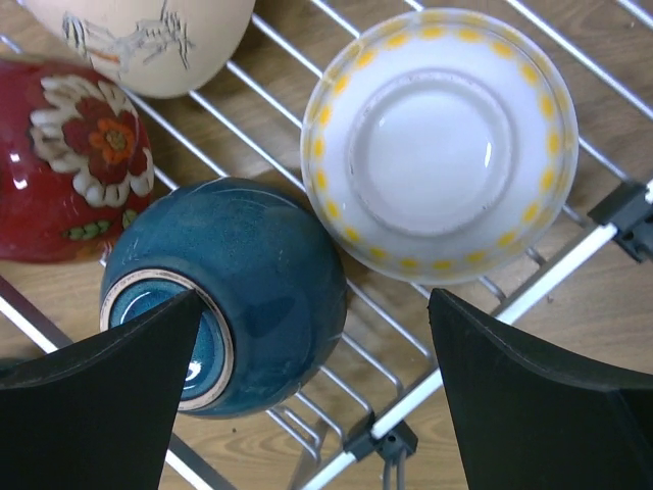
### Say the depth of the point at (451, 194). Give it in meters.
0.135 m

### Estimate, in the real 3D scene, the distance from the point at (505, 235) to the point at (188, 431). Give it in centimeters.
28.8 cm

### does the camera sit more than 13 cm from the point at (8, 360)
yes

